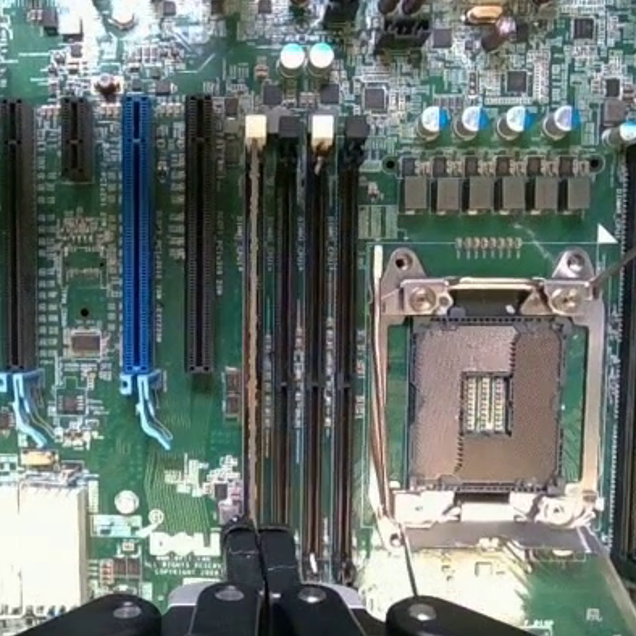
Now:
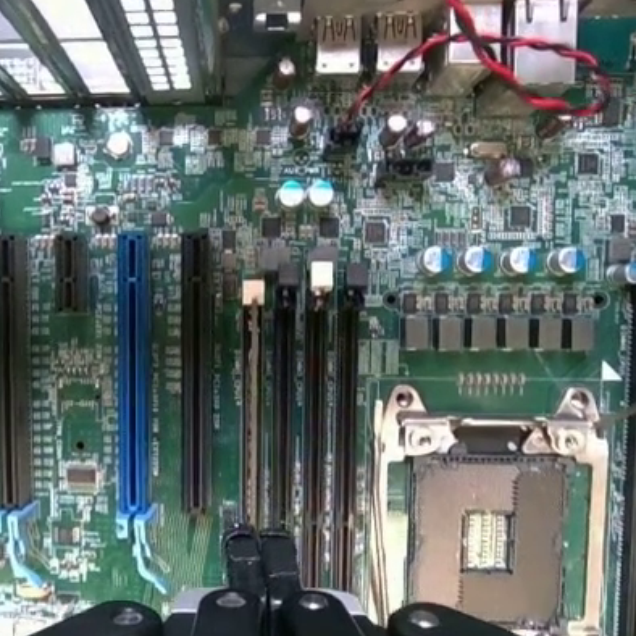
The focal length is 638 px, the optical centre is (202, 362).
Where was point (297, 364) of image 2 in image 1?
[298, 229]
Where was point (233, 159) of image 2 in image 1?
[235, 28]
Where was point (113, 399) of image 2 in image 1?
[118, 266]
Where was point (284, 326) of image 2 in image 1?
[286, 189]
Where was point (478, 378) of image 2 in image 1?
[476, 242]
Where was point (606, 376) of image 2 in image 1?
[602, 240]
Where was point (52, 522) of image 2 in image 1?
[56, 390]
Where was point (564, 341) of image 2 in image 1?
[560, 202]
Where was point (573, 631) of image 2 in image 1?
[571, 493]
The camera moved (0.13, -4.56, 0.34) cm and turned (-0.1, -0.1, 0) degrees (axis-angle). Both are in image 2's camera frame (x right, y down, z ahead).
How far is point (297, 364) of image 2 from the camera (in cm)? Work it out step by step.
Match in image 1: (298, 229)
Lens distortion: small
Corrected for the turn = (298, 229) rotated by (0.1, 0.1, 0) degrees = (299, 228)
Disparity in y = 228 - 364 = -136 px
Pixels from centre = 228 - 362 = -134 px
Depth = (focal length * move down - pixels from centre * move ahead) / disparity = (638 * (-4.56) - (-134) * 0.34) / (-136) = (-2909.28 - (-45.56)) / (-136) = -2863.72 / (-136) = 21.1 cm
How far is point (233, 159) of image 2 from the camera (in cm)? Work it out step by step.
Match in image 1: (235, 28)
Lens distortion: small
Corrected for the turn = (235, 28) rotated by (0.1, 0.1, 0) degrees = (236, 27)
Disparity in y = 27 - 159 = -132 px
Pixels from centre = 27 - 362 = -335 px
Depth = (focal length * move down - pixels from centre * move ahead) / disparity = (638 * (-4.56) - (-335) * 0.34) / (-132) = (-2909.28 - (-113.9)) / (-132) = -2795.38 / (-132) = 21.2 cm
